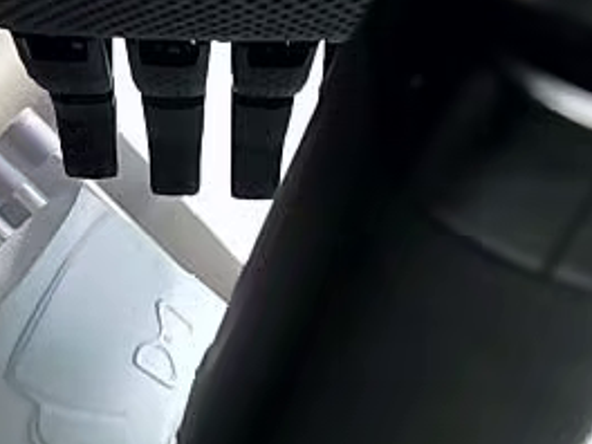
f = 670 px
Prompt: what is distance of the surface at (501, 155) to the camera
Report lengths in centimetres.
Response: 4.5 cm

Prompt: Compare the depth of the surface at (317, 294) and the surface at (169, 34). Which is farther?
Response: The surface at (169, 34)

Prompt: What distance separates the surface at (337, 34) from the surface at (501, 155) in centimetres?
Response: 4.5 cm

